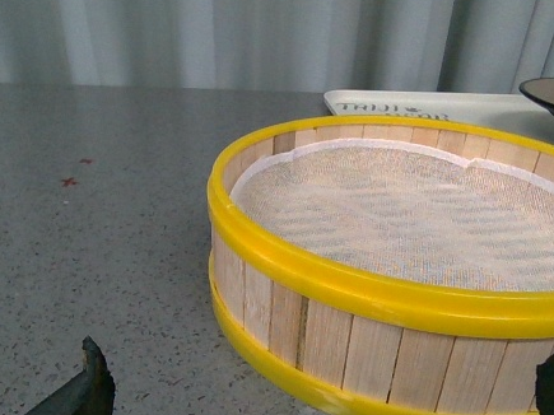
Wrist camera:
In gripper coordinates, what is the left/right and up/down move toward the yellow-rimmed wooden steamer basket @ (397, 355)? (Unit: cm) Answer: Go 3.5 cm to the right and 4.6 cm down.
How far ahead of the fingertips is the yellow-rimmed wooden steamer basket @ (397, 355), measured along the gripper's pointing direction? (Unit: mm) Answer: 64 mm along the approach axis.
